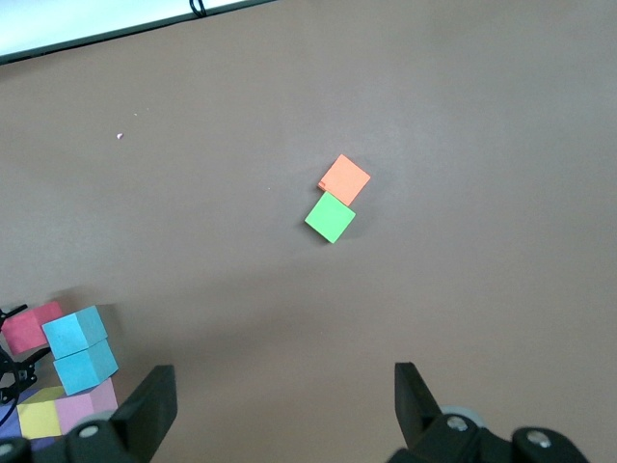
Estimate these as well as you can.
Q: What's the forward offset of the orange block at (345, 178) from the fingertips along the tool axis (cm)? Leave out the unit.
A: 43.2
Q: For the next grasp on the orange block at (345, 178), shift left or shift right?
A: right
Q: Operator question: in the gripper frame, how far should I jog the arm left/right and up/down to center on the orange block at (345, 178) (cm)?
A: right: 6.9 and up: 9.5
